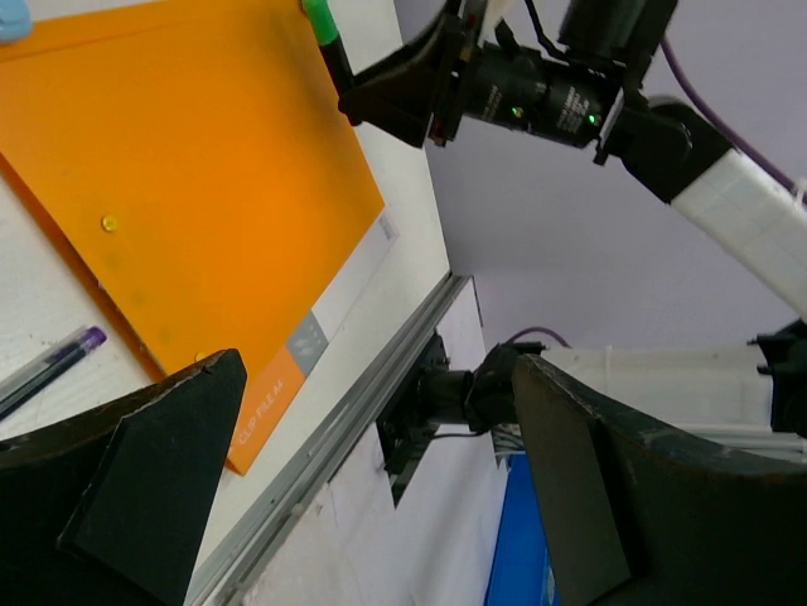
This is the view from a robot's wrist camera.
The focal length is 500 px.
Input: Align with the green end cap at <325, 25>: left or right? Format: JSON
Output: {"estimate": "left"}
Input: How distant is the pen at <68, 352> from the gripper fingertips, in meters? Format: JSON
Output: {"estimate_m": 0.160}
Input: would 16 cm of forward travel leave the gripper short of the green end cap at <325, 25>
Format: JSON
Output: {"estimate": true}
